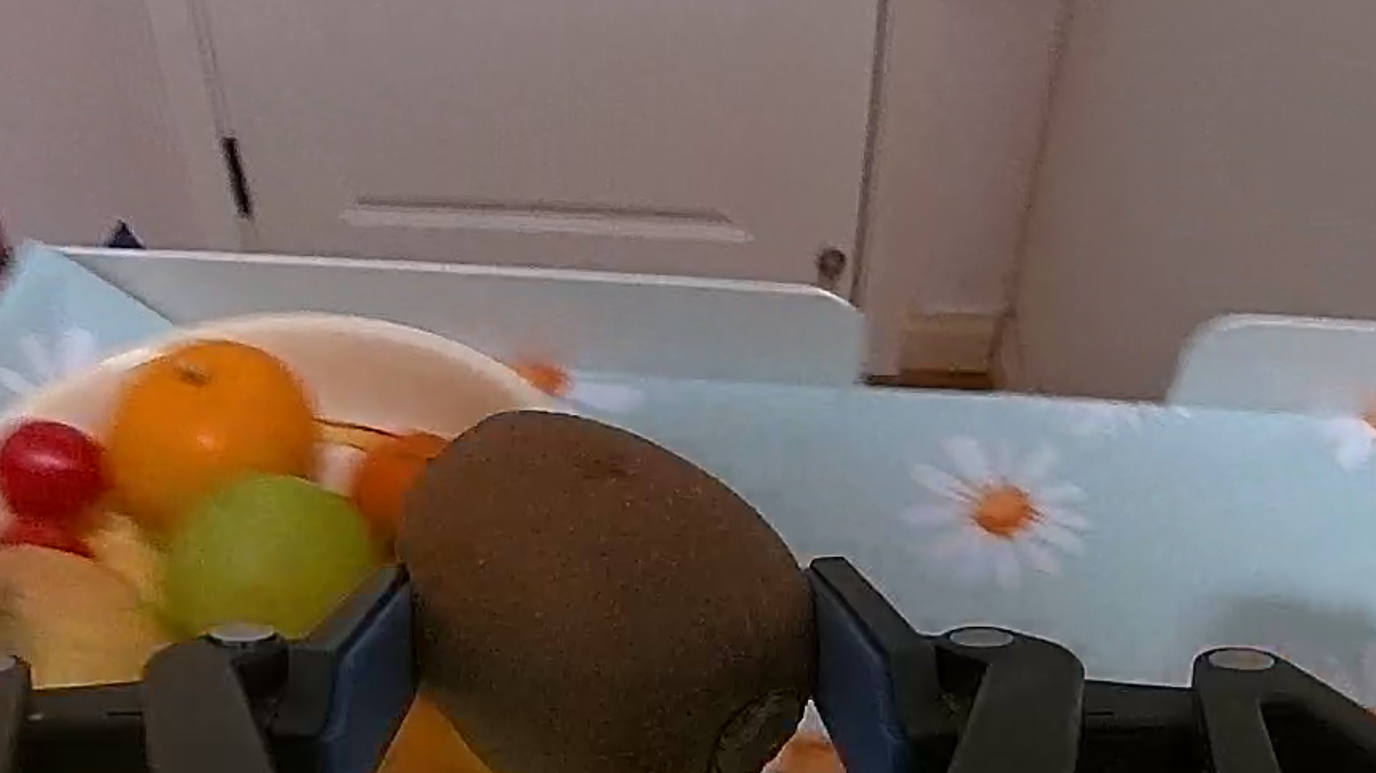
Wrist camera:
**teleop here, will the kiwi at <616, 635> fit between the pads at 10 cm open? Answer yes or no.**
Yes.

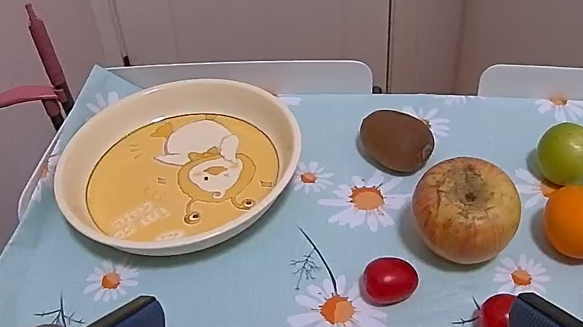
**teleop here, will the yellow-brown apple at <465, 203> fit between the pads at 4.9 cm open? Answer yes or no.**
No.

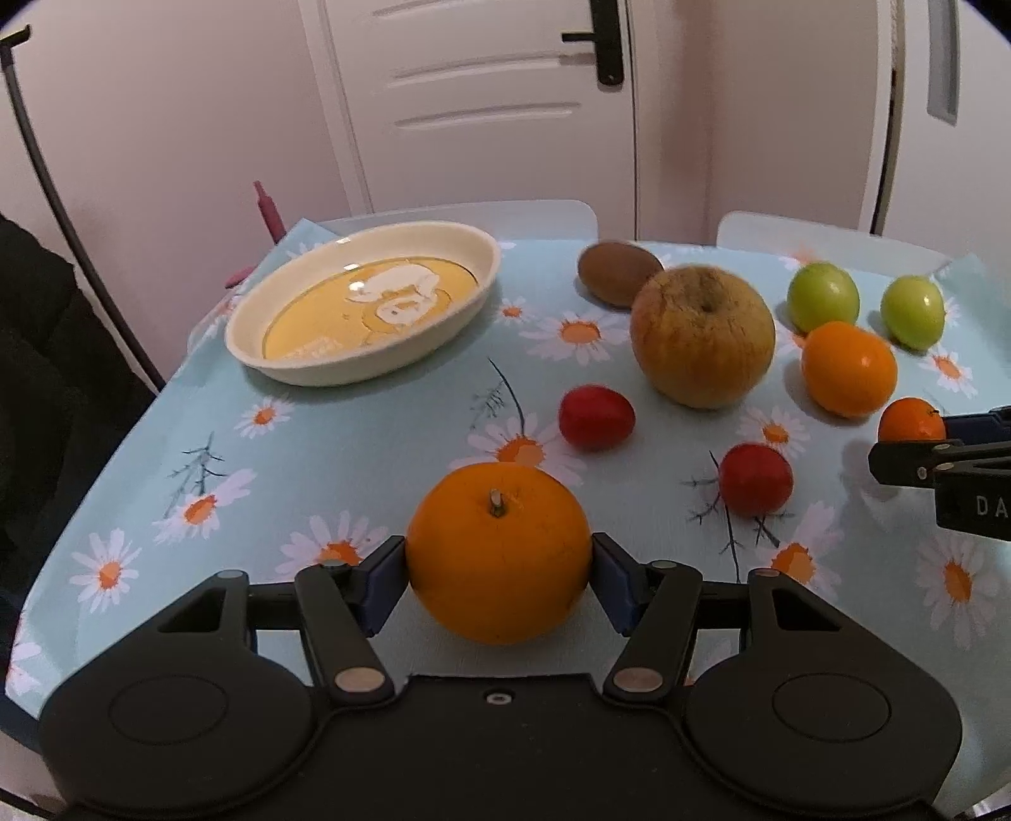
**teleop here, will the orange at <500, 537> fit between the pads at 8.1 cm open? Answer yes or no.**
Yes.

